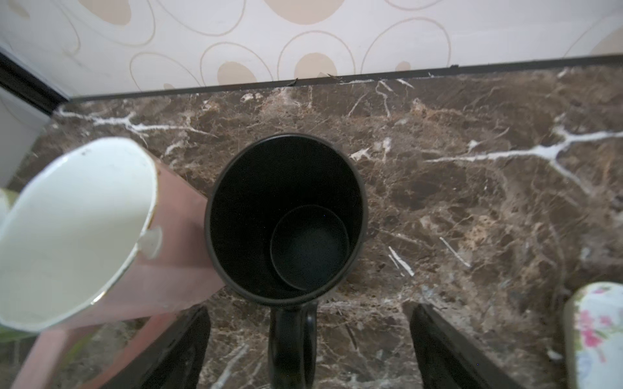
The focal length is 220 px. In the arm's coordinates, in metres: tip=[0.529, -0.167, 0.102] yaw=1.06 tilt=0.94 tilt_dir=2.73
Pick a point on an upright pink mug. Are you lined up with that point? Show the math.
Upright pink mug: at (101, 236)
Spot straight below the gripper: (310, 320)
Error right in the image ≈ -0.130 m
Error up in the image ≈ 0.044 m
Image right, in the arm's axes = (cos(yaw), sin(yaw)) = (cos(1.06), sin(1.06)) = (0.489, 0.872)
Image up, in the arm's axes = (-sin(yaw), cos(yaw)) = (-0.872, 0.489)
Move = error right * image right + error up * image up = -0.130 * (0.489, 0.872) + 0.044 * (-0.872, 0.489) = (-0.102, -0.092) m
Target = tip + move = (0.529, -0.167) + (-0.102, -0.092) = (0.427, -0.259) m
Distance to move = sqrt((-0.102)^2 + (-0.092)^2) = 0.137 m
Lined up (within 0.02 m)? 0.137 >= 0.02, so no
